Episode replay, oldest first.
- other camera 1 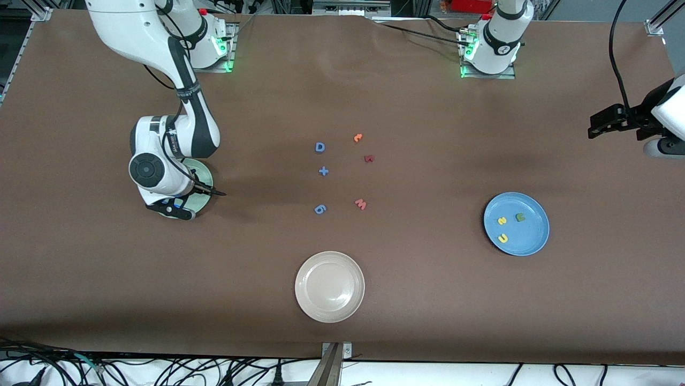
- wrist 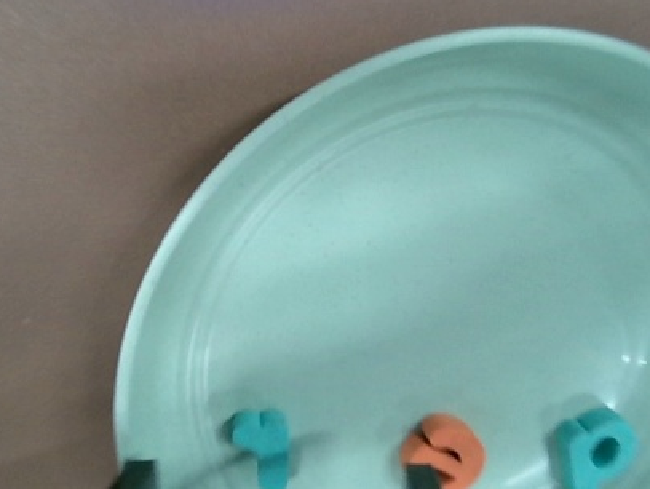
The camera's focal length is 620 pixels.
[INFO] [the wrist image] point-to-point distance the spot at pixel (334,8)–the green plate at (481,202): 6.5 cm
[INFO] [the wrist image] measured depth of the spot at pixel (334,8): 15.7 cm
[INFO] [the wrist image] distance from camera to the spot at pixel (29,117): 15.2 cm
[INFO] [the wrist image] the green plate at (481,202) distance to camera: 17.5 cm
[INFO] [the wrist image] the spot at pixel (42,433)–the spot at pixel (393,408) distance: 10.3 cm
